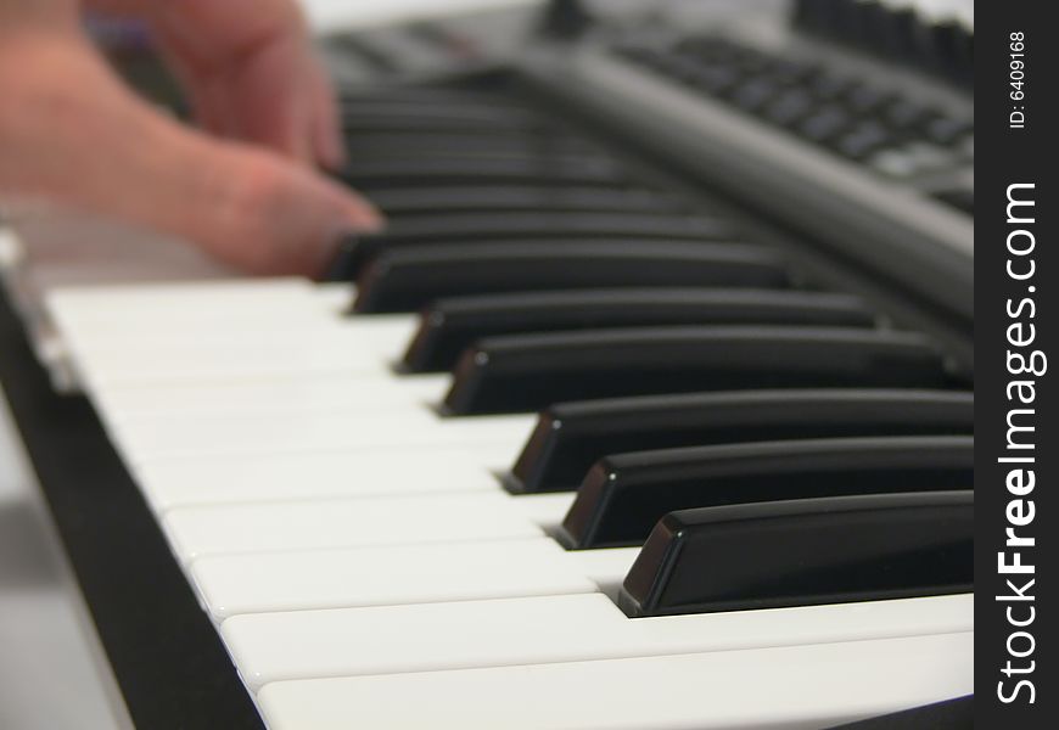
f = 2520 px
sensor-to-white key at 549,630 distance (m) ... 0.34
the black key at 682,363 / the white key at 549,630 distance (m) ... 0.10
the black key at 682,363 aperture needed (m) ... 0.01
